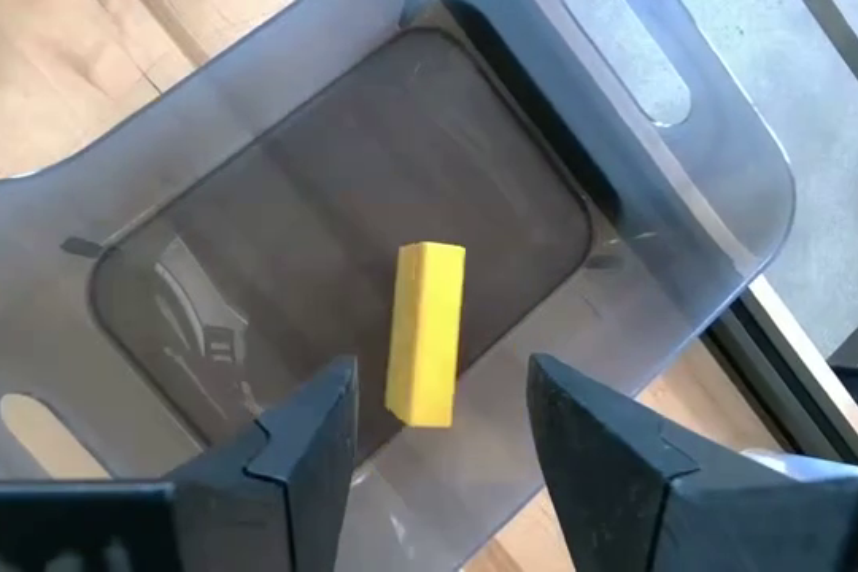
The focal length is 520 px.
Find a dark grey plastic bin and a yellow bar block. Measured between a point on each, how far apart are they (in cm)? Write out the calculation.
Dark grey plastic bin: at (628, 189), depth ≈ 19.8 cm
Yellow bar block: at (423, 332), depth ≈ 17.1 cm
Difference across the image ≈ 9.6 cm
Depth difference = 19.8 - 17.1 = 2.7 cm
Distance = √(difference across the image² + depth difference²) = √(9.6² + 2.7²) = 10.0 cm
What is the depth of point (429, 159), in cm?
20.8
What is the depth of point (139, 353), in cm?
18.5
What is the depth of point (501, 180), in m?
0.213
